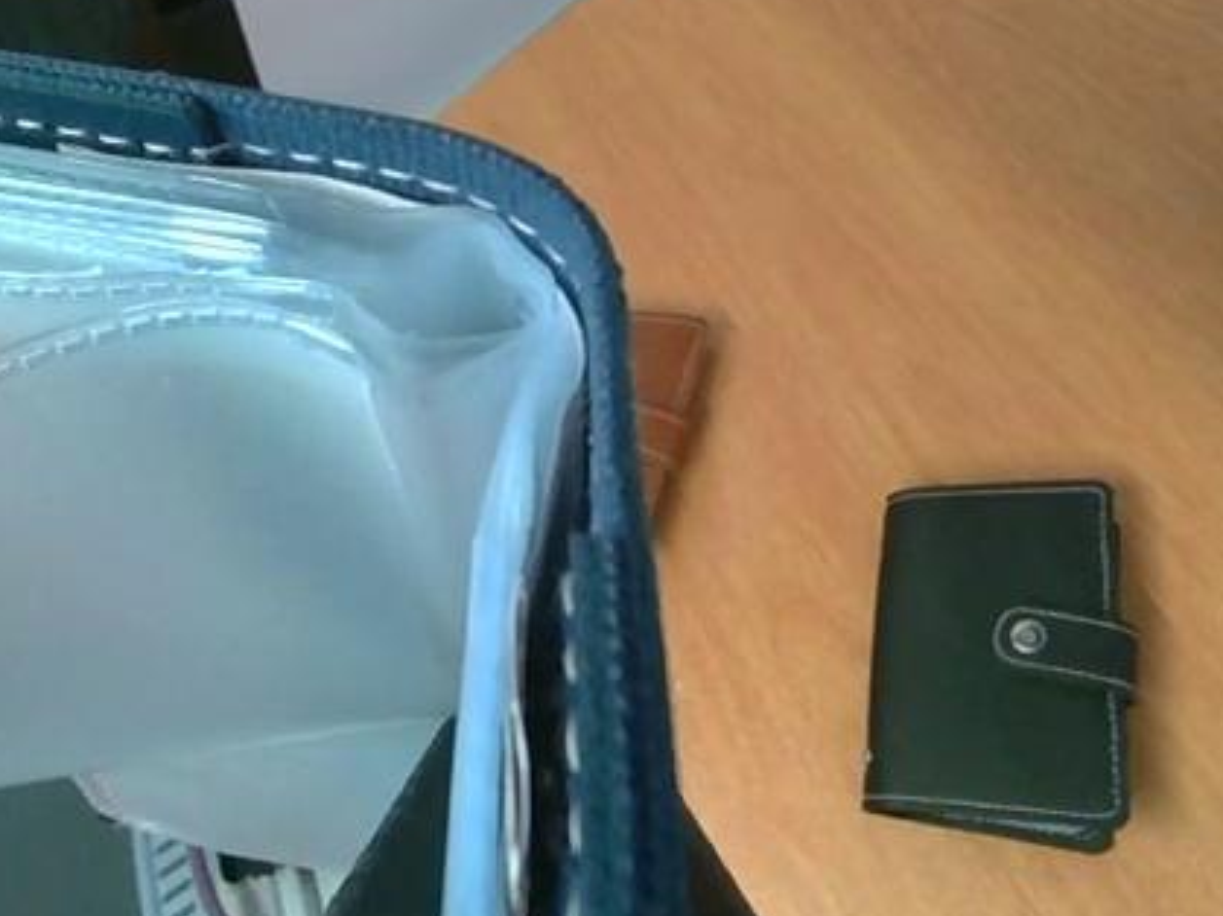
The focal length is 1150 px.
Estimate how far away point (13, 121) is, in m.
0.105
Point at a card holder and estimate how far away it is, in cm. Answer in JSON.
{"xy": [1005, 654], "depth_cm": 34.6}
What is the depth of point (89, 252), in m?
0.107
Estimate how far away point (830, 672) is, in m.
0.396
